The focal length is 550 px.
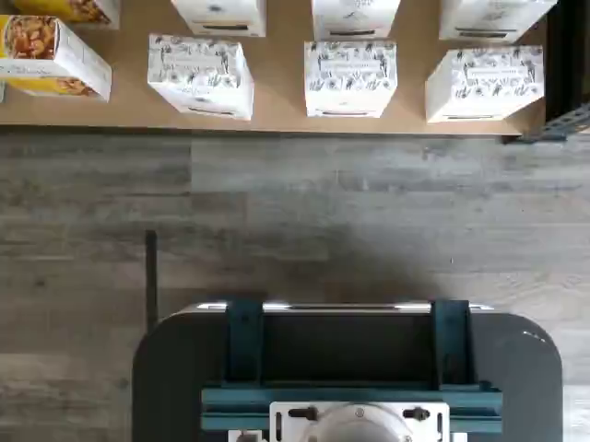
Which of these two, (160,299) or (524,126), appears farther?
(160,299)

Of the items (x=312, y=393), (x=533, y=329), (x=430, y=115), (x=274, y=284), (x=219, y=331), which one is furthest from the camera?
(x=274, y=284)

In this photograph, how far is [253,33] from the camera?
932 mm

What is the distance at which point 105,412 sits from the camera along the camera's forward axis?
3.288 ft

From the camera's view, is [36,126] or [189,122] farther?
[36,126]

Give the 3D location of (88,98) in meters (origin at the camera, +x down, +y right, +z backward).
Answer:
(-0.222, -0.358, -0.931)

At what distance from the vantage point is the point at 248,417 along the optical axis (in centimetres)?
53.6

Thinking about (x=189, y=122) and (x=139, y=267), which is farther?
(x=139, y=267)

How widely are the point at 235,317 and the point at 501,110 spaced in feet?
1.636

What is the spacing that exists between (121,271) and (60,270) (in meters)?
0.109

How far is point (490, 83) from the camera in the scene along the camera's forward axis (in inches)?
29.07

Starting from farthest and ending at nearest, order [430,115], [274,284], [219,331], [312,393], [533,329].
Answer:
[274,284] → [430,115] → [219,331] → [533,329] → [312,393]

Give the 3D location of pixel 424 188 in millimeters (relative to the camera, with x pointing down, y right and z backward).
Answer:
(-76, 216, -987)

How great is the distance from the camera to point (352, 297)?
988 millimetres

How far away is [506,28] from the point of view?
85.7 cm

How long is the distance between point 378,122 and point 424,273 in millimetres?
277

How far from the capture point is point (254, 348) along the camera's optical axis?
621mm

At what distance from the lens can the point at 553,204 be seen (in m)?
0.978

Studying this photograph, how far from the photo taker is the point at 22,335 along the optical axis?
1.008 metres

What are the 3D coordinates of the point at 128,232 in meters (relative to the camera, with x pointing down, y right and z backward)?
(0.002, -0.314, -1.002)

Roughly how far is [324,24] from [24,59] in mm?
430

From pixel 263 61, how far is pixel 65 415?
717 mm

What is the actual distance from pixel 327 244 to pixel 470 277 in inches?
10.15
